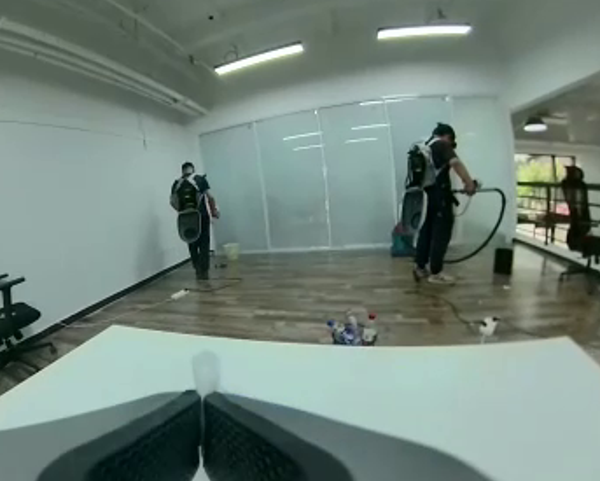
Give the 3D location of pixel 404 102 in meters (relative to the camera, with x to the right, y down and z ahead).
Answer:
(1.715, -2.099, 4.071)

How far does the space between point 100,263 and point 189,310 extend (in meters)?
1.234

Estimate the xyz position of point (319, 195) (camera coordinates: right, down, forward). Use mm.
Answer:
(319, -727, 4412)

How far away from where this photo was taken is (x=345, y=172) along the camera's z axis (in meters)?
4.324

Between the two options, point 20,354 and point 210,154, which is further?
point 210,154

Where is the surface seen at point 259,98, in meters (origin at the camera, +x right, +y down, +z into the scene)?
(-0.560, -2.437, 4.322)

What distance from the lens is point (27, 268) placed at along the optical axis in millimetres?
1442

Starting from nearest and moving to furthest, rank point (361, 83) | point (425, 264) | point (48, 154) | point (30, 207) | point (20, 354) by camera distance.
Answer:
point (20, 354) → point (30, 207) → point (48, 154) → point (425, 264) → point (361, 83)

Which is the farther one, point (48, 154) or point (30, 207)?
point (48, 154)

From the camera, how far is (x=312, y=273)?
3.257 m

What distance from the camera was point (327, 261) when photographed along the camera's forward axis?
12.340 ft

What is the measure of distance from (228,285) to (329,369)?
107.01 inches

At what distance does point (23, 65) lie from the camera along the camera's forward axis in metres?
1.397

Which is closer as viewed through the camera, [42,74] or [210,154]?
[42,74]

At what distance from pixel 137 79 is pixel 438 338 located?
3.929 m

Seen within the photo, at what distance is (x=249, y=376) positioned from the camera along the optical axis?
1.075 ft

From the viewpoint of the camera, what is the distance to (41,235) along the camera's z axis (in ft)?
5.315

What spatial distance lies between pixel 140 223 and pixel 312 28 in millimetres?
3918

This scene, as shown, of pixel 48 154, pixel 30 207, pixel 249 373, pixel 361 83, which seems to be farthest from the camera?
pixel 361 83

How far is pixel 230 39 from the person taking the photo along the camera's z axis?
3.521m

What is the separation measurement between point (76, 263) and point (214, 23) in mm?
3733

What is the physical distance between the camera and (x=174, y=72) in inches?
143.42

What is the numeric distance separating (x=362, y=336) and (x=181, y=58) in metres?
4.513
